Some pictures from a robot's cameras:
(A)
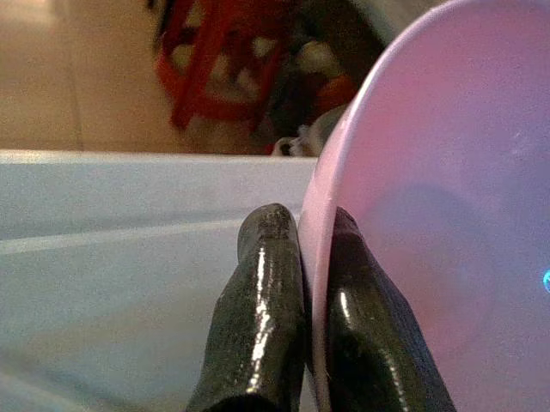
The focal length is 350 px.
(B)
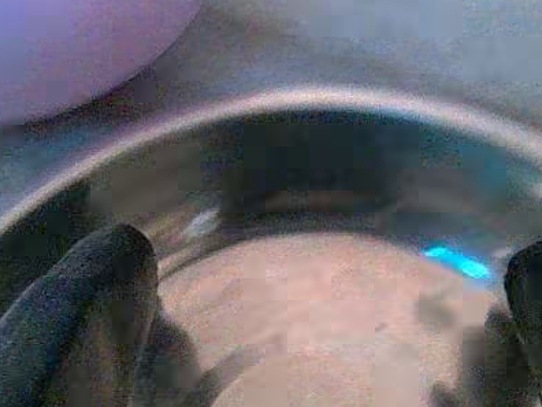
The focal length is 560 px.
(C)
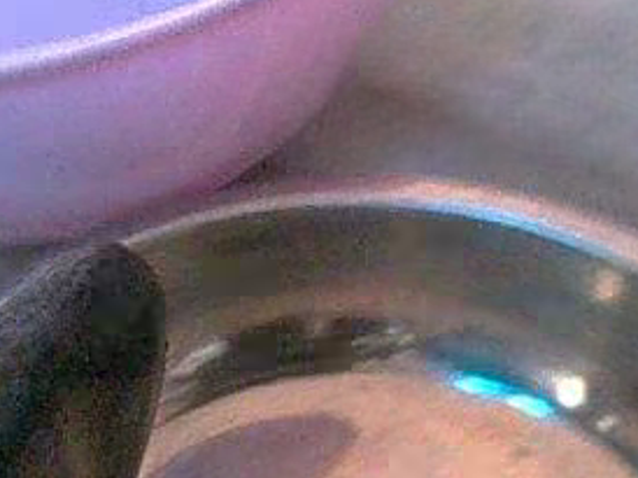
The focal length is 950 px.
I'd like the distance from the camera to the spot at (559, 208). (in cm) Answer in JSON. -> {"value_cm": 17.1}
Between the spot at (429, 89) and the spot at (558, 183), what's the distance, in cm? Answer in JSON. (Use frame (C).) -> {"value_cm": 3.8}
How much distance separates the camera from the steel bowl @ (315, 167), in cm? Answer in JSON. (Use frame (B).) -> {"value_cm": 11.7}
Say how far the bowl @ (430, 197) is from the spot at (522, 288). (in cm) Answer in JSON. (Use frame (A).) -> {"value_cm": 5.9}
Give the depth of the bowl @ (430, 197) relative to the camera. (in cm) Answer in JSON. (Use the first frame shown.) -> {"value_cm": 13.6}
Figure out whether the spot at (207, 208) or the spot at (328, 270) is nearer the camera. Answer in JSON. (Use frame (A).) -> {"value": "spot at (328, 270)"}
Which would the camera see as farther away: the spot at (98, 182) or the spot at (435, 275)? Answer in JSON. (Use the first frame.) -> {"value": "spot at (435, 275)"}
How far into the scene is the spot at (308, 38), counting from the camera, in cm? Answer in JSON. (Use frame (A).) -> {"value_cm": 95.5}
